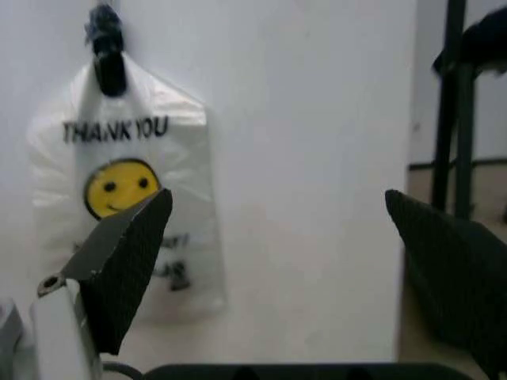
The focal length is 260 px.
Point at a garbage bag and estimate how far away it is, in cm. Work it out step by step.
Location: (127, 183)
Edge pixels: (33, 198), (210, 179)
Size in the image = √((210 − 33)² + (198 − 179)²) = 178 px
Physical size ≈ 29.9 cm
Depth = focal length × physical size / size in the image = 260 × 29.9 / 178 = 43.7 cm
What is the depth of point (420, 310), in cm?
75.2
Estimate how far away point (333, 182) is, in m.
0.476
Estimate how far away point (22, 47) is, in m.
0.417
